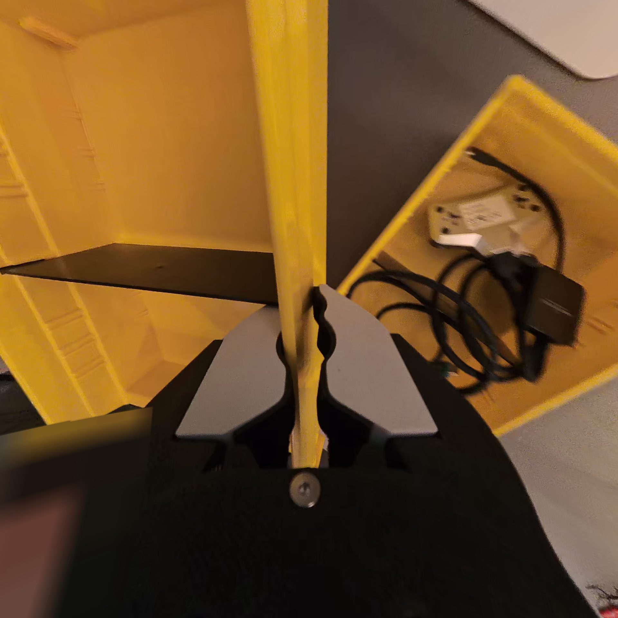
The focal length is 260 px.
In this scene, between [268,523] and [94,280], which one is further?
[94,280]

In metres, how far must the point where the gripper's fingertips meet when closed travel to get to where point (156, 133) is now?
0.147

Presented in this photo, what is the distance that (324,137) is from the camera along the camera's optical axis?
13.1 centimetres

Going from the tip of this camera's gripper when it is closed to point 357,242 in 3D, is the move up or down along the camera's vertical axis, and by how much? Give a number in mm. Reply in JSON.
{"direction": "up", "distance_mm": 75}

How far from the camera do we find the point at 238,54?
5.56 inches

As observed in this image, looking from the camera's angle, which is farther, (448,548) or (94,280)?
(94,280)

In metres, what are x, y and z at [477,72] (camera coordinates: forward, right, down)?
(0.233, 0.151, -0.212)

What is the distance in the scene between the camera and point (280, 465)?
0.122 metres

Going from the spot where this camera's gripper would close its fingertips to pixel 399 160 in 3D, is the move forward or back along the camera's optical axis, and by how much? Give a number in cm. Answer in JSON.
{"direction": "forward", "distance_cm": 13.0}

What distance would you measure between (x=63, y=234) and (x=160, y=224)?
6.1 centimetres

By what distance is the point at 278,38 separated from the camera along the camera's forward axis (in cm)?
7.2

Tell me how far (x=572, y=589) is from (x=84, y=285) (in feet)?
0.861

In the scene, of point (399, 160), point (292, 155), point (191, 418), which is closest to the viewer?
point (191, 418)

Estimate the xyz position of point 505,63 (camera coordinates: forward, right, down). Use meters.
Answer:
(0.225, 0.171, -0.213)

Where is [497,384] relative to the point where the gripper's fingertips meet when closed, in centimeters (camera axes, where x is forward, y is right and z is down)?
(14.5, 21.2, 9.2)

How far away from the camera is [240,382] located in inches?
3.07

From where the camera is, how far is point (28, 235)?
0.534 ft

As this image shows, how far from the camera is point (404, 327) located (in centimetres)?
34.7

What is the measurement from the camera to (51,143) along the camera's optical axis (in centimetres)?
16.5

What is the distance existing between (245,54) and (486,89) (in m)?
0.226

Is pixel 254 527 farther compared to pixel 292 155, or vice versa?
pixel 292 155

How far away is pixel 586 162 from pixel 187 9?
0.867 ft

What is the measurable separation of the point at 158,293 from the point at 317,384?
0.515 feet

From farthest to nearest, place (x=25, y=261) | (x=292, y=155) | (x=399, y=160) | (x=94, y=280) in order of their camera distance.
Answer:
(x=399, y=160)
(x=25, y=261)
(x=94, y=280)
(x=292, y=155)

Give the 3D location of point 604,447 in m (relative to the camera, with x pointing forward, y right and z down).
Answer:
(0.333, 0.380, 0.178)

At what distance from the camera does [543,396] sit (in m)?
0.237

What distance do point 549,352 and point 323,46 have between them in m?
0.310
